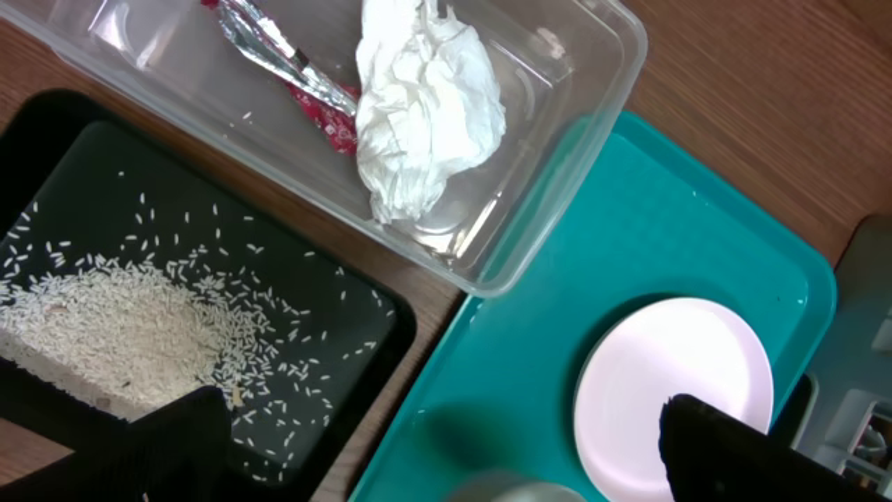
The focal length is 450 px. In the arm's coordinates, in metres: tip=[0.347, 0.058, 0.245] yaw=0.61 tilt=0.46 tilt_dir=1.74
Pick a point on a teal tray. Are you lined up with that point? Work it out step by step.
Teal tray: at (661, 236)
Going straight down, the gripper lands at: (378, 281)
Error right in the image ≈ 0.239 m
Error up in the image ≈ 0.036 m
Image right, in the arm's axes = (cos(yaw), sin(yaw)) = (cos(0.61), sin(0.61)) = (0.820, 0.573)
Image up, in the arm's axes = (-sin(yaw), cos(yaw)) = (-0.573, 0.820)
Move = error right · image right + error up · image up = 0.239 · (0.820, 0.573) + 0.036 · (-0.573, 0.820) = (0.175, 0.166) m
Goal = tip + move = (0.347, 0.058) + (0.175, 0.166) = (0.522, 0.224) m
Length of the move = √(0.175² + 0.166²) = 0.241 m
Lined up (within 0.02 m)? 0.241 ≥ 0.02, so no
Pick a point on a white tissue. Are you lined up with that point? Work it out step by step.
White tissue: at (432, 110)
Going straight down, the gripper lands at: (378, 281)
Error right in the image ≈ 0.032 m
Error up in the image ≈ 0.117 m
Image right, in the arm's axes = (cos(yaw), sin(yaw)) = (cos(0.61), sin(0.61)) = (0.820, 0.573)
Image up, in the arm's axes = (-sin(yaw), cos(yaw)) = (-0.573, 0.820)
Move = error right · image right + error up · image up = 0.032 · (0.820, 0.573) + 0.117 · (-0.573, 0.820) = (-0.041, 0.114) m
Goal = tip + move = (0.347, 0.058) + (-0.041, 0.114) = (0.306, 0.172) m
Length of the move = √((-0.041)² + 0.114²) = 0.121 m
Lined up (within 0.02 m)? 0.121 ≥ 0.02, so no
